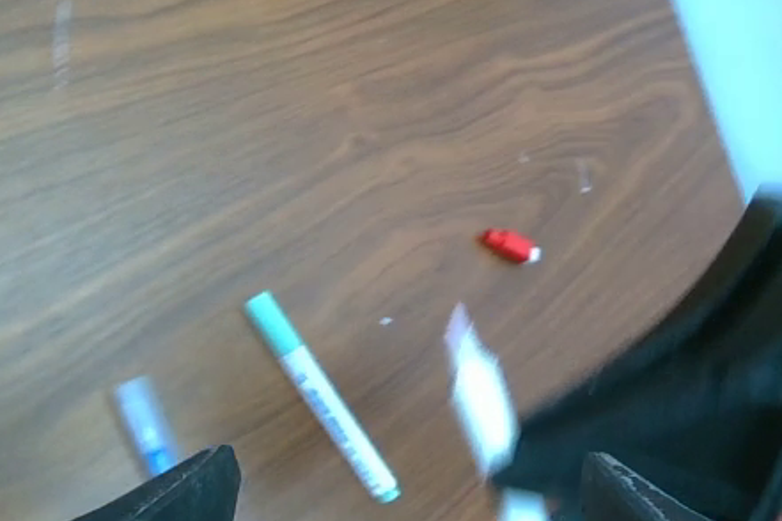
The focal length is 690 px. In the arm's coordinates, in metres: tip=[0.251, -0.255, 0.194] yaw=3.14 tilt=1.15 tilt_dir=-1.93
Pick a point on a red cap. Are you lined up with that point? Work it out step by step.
Red cap: pixel (508, 243)
Spot straight below the gripper: (153, 472)
Offset right in the picture ~ 0.195 m
Offset up in the picture ~ 0.140 m
Picture right, in the arm's axes = (cos(yaw), sin(yaw)) = (cos(3.14), sin(3.14)) = (-1.000, 0.002)
Picture up, in the arm's axes = (-sin(yaw), cos(yaw)) = (-0.002, -1.000)
Move = offset right * picture right + offset up * picture up = 0.195 * (-1.000, 0.002) + 0.140 * (-0.002, -1.000) = (-0.195, -0.140) m
New position = tip + move = (0.251, -0.255) + (-0.195, -0.140) = (0.056, -0.395) m
Length of the move = sqrt((-0.195)**2 + (-0.140)**2) = 0.240 m
Lined up (within 0.02 m)? 0.240 >= 0.02, so no
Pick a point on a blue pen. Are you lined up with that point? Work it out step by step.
Blue pen: pixel (146, 422)
Spot straight below the gripper: (153, 472)
Offset right in the picture ~ -0.006 m
Offset up in the picture ~ 0.021 m
Picture right, in the arm's axes = (cos(yaw), sin(yaw)) = (cos(3.14), sin(3.14)) = (-1.000, 0.002)
Picture up, in the arm's axes = (-sin(yaw), cos(yaw)) = (-0.002, -1.000)
Move = offset right * picture right + offset up * picture up = -0.006 * (-1.000, 0.002) + 0.021 * (-0.002, -1.000) = (0.006, -0.021) m
New position = tip + move = (0.251, -0.255) + (0.006, -0.021) = (0.257, -0.276) m
Length of the move = sqrt(0.006**2 + (-0.021)**2) = 0.022 m
Lined up (within 0.02 m)? 0.022 >= 0.02, so no
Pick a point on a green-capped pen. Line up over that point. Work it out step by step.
Green-capped pen: pixel (318, 401)
Spot straight below the gripper: (153, 472)
Offset right in the picture ~ 0.073 m
Offset up in the picture ~ 0.035 m
Picture right, in the arm's axes = (cos(yaw), sin(yaw)) = (cos(3.14), sin(3.14)) = (-1.000, 0.002)
Picture up, in the arm's axes = (-sin(yaw), cos(yaw)) = (-0.002, -1.000)
Move = offset right * picture right + offset up * picture up = 0.073 * (-1.000, 0.002) + 0.035 * (-0.002, -1.000) = (-0.073, -0.035) m
New position = tip + move = (0.251, -0.255) + (-0.073, -0.035) = (0.178, -0.290) m
Length of the move = sqrt((-0.073)**2 + (-0.035)**2) = 0.081 m
Lined up already (within 0.02 m)? 0.081 >= 0.02, so no
